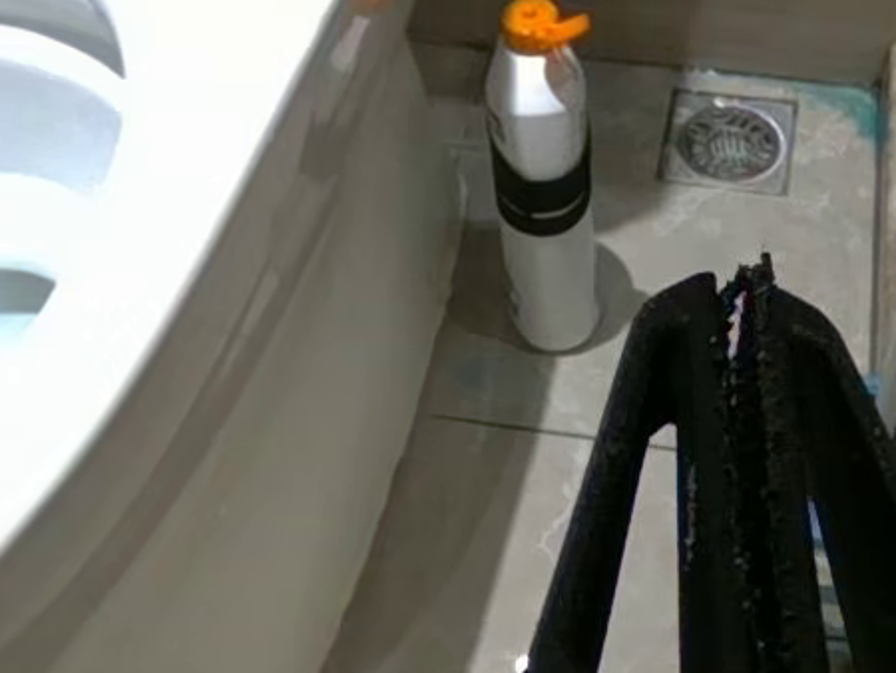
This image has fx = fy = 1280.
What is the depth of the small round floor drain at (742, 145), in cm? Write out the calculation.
Actual size ≈ 8.1 cm
Edge pixels: (675, 134), (781, 152)
Size in pixels = √((781 - 675)² + (152 - 134)²) = 108 px
Distance = focal length · actual size / size in pixels = 1280 · 8.1 / 108 = 96.0 cm
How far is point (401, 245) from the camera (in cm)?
79.5
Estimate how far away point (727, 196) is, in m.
0.939
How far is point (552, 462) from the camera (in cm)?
82.9
